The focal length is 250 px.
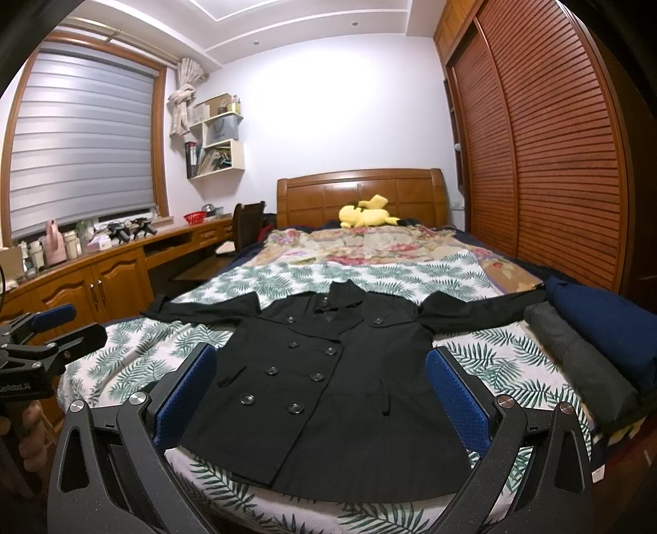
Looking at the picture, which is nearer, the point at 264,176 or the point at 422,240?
the point at 422,240

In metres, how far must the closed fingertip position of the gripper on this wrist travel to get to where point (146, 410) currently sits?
0.092

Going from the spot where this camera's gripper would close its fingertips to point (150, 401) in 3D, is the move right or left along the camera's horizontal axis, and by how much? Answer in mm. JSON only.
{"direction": "left", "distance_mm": 59}

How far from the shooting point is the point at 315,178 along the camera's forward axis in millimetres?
2079

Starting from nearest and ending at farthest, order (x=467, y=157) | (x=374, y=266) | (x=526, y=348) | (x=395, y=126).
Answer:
(x=526, y=348) < (x=374, y=266) < (x=467, y=157) < (x=395, y=126)

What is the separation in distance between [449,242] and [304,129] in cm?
158.8

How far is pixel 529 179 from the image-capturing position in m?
0.755

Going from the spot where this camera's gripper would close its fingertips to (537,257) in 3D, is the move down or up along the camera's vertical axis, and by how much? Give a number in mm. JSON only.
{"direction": "up", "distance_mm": 100}

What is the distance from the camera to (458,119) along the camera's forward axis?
4.539ft

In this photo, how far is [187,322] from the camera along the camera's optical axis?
0.661 meters

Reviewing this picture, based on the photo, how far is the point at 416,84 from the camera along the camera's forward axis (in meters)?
1.690

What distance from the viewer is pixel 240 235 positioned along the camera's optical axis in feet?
5.126

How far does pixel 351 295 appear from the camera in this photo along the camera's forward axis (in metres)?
0.735

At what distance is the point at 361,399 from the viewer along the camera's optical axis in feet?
1.123

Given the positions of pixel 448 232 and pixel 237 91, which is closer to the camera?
pixel 448 232

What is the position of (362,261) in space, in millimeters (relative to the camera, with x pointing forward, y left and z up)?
(1238, -203, 58)

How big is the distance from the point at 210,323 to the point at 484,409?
2.270ft

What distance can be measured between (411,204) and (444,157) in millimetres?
568

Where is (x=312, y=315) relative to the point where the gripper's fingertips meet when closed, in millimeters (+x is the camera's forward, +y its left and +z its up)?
(538, 26, -77)

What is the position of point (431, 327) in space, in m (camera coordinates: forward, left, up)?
(0.498, -0.235, -0.118)

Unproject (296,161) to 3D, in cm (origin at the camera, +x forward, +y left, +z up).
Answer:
(211.9, 22.7, 100.1)

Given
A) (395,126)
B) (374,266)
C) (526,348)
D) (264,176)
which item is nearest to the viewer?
(526,348)

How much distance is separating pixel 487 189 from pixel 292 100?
1.818 meters

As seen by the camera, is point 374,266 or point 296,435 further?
point 374,266

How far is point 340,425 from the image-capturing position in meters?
0.293

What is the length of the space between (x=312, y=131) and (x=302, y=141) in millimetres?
136

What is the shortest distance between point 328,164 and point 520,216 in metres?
1.622
